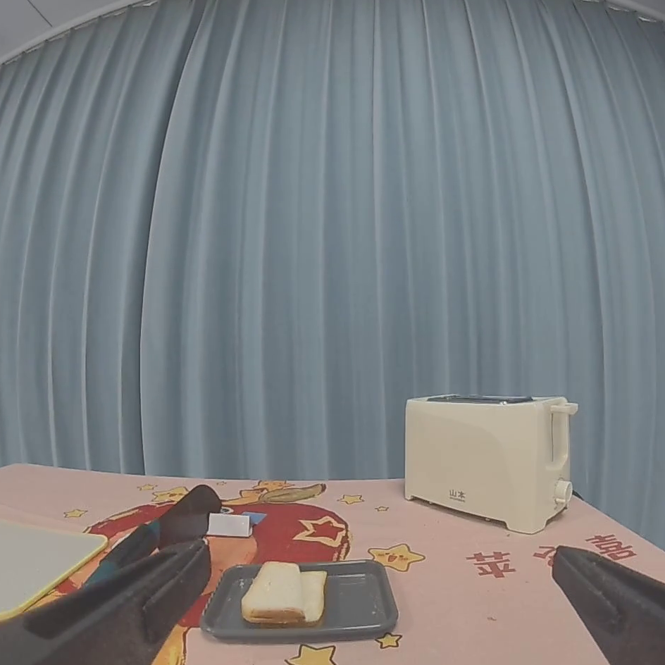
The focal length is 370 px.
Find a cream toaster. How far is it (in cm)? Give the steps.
Location: (490, 458)
Opposite edges: (489, 518), (491, 396)
Apparent size = sqrt((491 - 489)^2 + (518 - 396)^2) = 122 px
Real size ≈ 15.6 cm
Depth = focal length * real size / apparent size = 370 * 15.6 / 122 = 47.3 cm
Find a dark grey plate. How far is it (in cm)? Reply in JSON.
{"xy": [358, 601], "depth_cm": 28.6}
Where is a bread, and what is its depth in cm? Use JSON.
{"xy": [283, 597], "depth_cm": 25.9}
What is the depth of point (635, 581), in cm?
6.8
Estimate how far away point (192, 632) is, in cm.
23.3
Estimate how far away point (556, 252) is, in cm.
115.6
